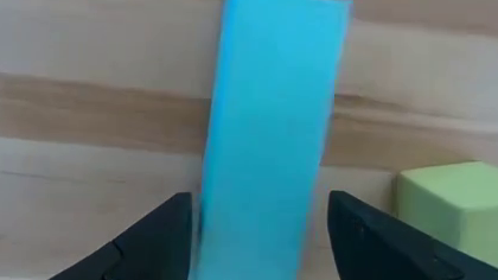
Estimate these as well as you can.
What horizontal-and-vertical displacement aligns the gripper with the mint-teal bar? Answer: Right 0.0 centimeters / up 1.8 centimeters
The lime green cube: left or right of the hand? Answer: Right
